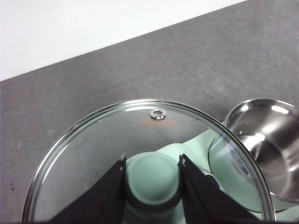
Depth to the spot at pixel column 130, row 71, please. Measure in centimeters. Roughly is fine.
56 cm.

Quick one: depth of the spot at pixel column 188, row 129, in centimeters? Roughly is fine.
17 cm.

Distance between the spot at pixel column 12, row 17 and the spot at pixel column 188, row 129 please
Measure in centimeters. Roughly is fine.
46 cm.

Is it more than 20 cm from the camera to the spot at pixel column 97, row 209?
No.

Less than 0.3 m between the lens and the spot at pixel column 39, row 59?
No.

